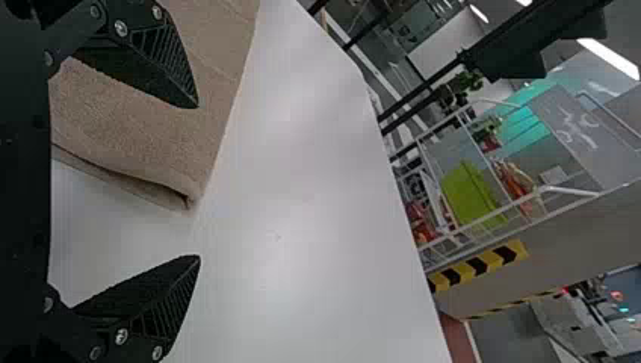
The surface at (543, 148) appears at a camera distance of 226.8 cm.
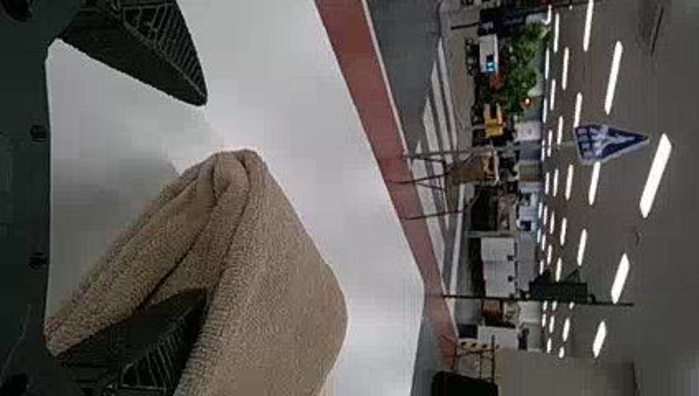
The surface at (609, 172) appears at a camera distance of 570.1 cm.
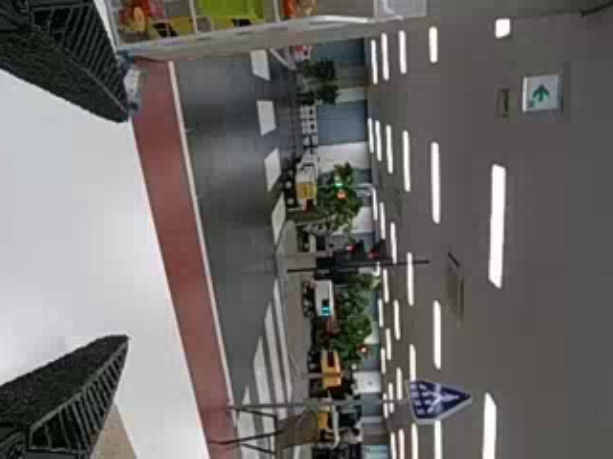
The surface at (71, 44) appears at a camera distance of 12.9 cm.
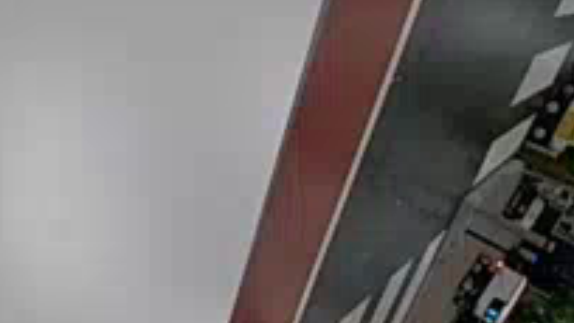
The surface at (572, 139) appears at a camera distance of 838.2 cm.
